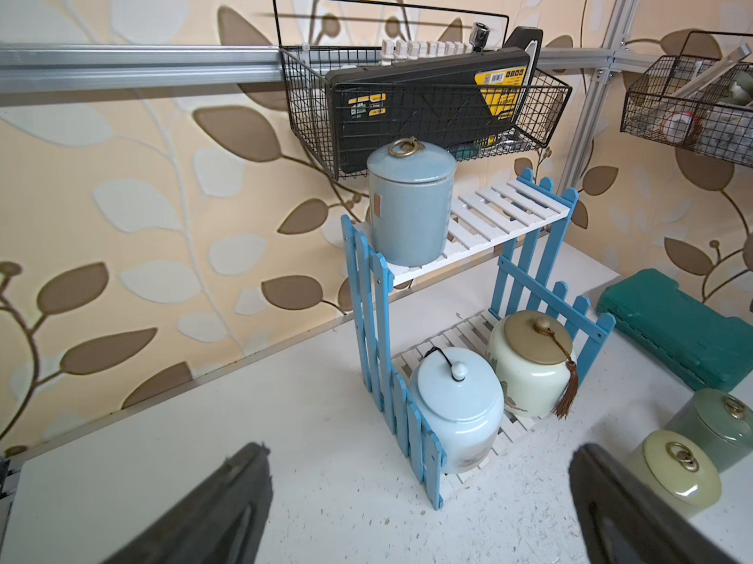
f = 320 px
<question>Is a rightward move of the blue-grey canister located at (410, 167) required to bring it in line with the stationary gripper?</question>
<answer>Yes</answer>
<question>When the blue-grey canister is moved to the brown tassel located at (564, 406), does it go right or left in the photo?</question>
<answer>Right</answer>
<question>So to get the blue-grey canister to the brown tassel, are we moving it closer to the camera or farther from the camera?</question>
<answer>Farther</answer>
